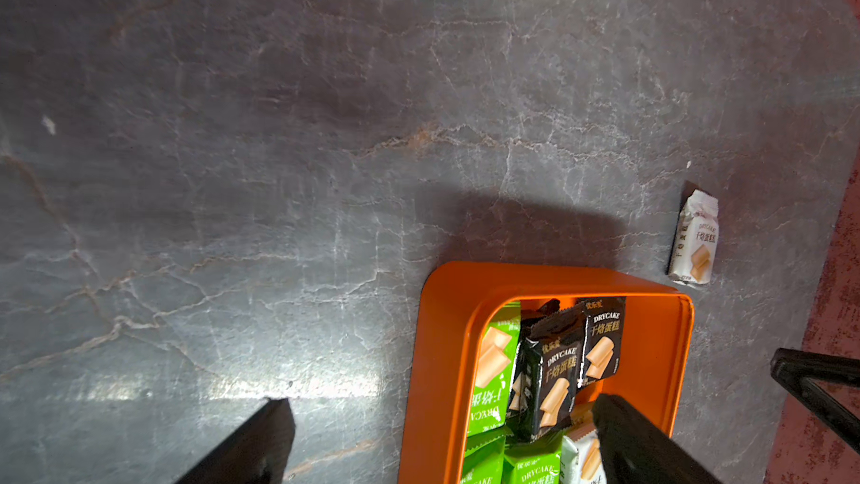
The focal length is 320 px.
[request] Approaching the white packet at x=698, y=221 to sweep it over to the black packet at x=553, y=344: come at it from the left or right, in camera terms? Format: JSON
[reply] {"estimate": "right"}
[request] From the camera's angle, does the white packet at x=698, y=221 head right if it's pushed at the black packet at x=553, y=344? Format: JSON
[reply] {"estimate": "no"}
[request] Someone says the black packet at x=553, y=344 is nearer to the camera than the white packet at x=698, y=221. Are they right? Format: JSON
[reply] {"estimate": "yes"}
